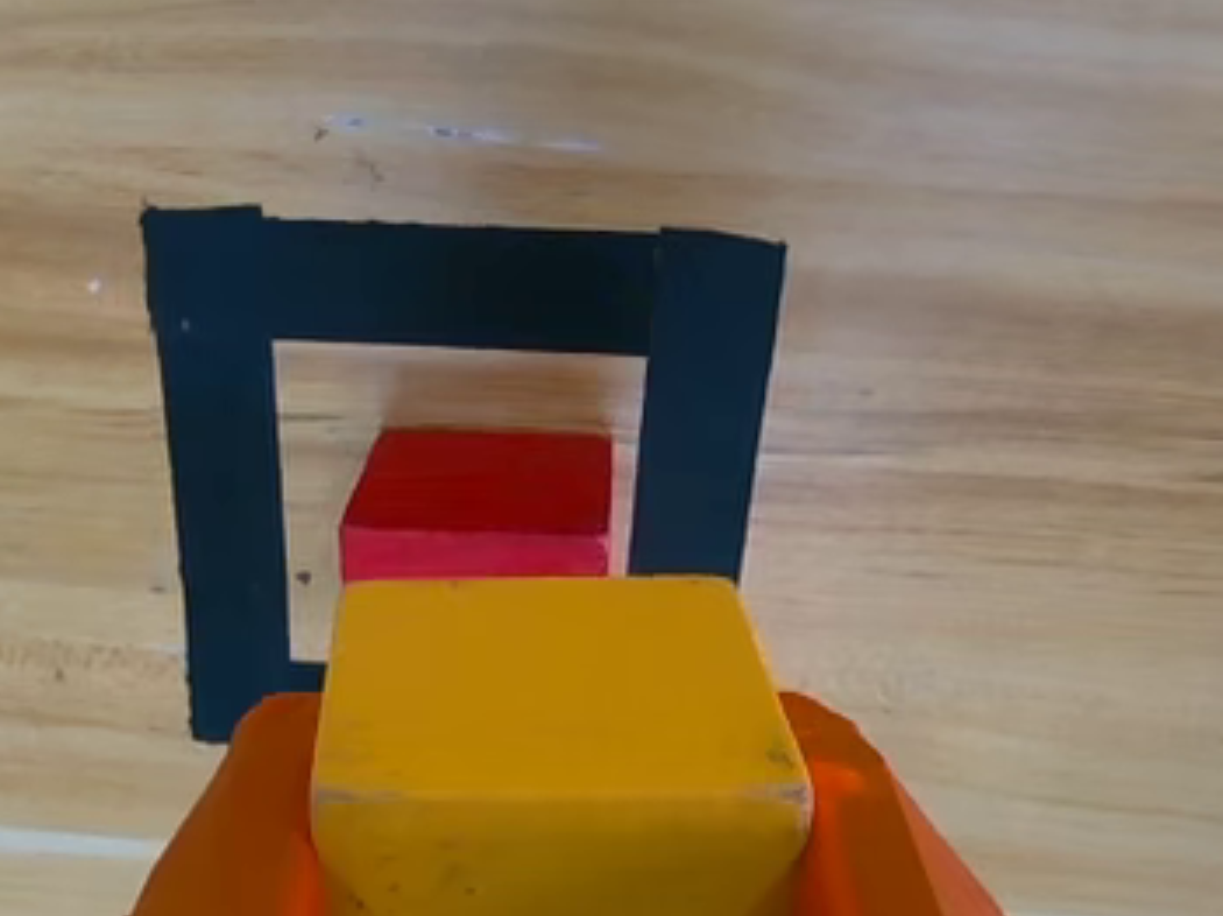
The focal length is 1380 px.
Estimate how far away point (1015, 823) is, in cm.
26.4
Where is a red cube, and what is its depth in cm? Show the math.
Pixel: (452, 505)
Endpoints: (351, 506), (609, 506)
Size in the image = 609 - 351 = 258 px
Physical size ≈ 3.9 cm
Distance from the camera = focal length * physical size / size in the image = 1380 * 3.9 / 258 = 20.9 cm
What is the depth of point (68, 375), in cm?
23.5
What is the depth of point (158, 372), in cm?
23.3
